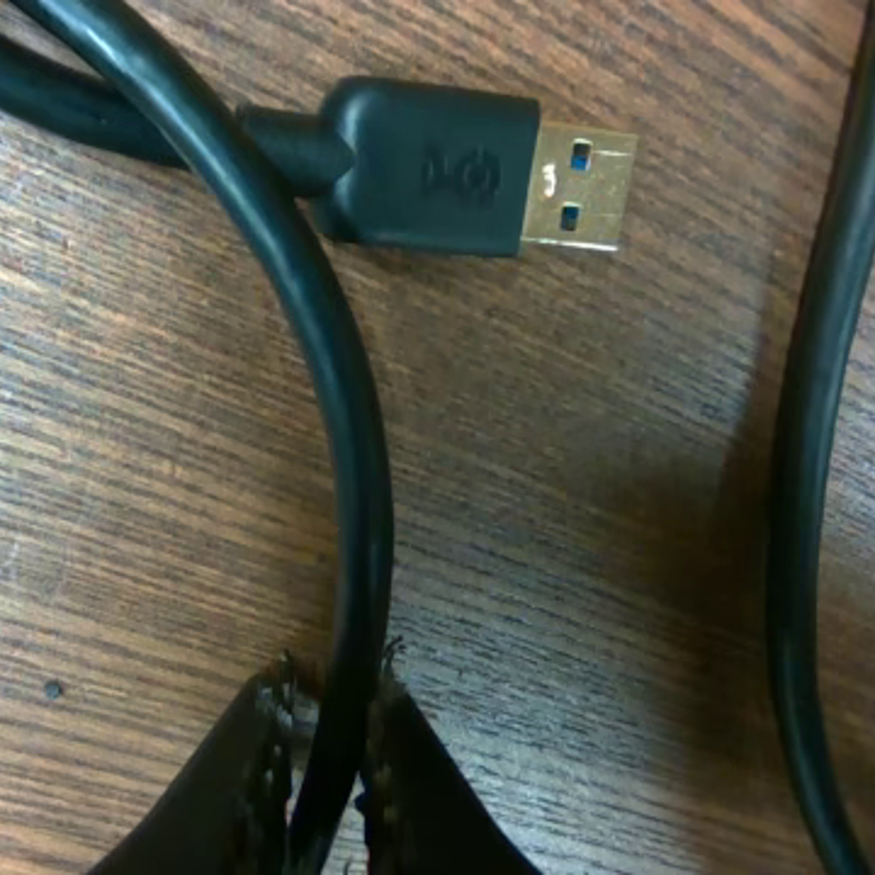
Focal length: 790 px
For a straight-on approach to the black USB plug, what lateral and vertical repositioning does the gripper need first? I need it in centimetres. right 1.1; up 6.2
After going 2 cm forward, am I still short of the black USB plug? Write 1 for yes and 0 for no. 0
